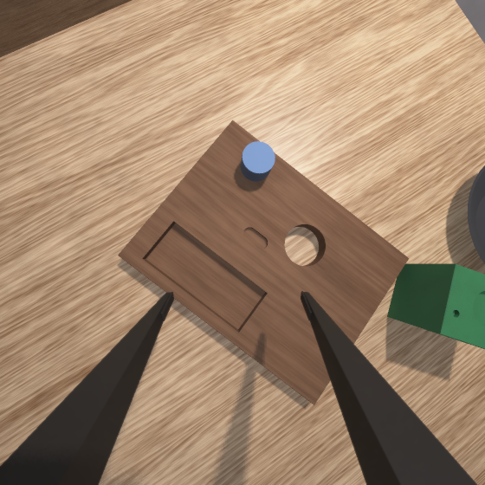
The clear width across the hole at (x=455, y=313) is 0.6 cm.
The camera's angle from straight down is 7°.
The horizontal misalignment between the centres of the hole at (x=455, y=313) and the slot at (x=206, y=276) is 19.5 cm.
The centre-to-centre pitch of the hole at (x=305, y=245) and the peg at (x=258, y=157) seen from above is 8.7 cm.
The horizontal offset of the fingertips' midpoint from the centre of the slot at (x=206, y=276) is 2.5 cm.
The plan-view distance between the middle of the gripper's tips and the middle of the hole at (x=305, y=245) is 7.6 cm.
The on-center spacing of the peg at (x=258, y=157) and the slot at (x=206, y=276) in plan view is 11.1 cm.
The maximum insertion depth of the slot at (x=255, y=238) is 0.4 cm.
